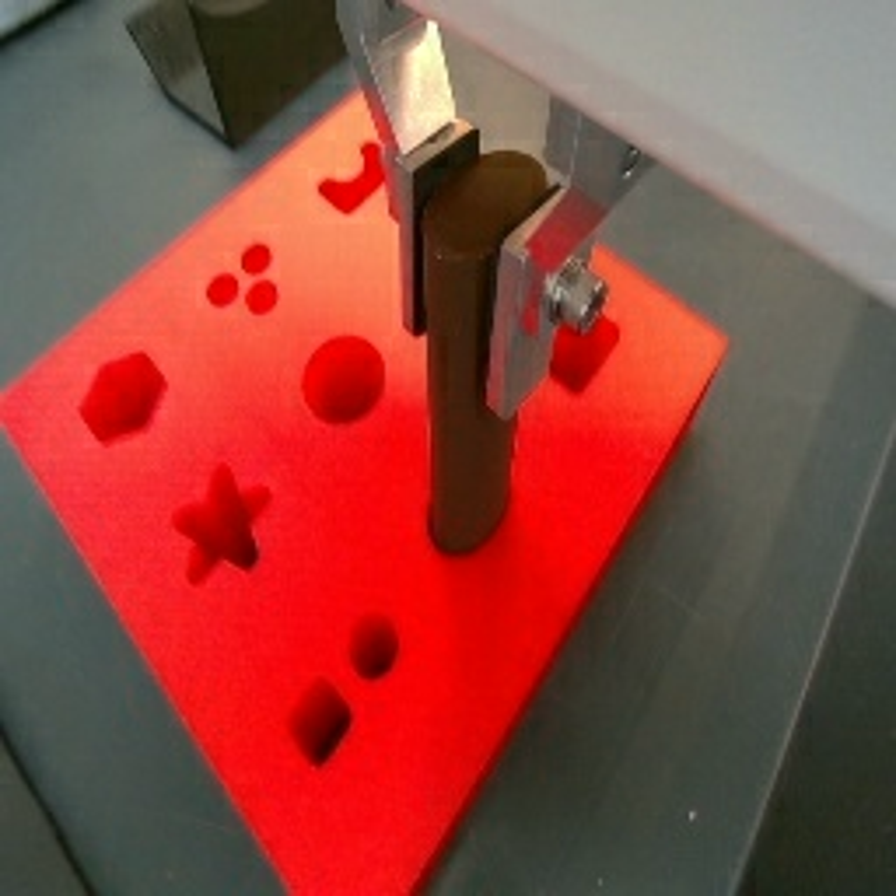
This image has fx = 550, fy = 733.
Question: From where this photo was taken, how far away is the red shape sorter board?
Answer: Estimated at 0.223 metres.

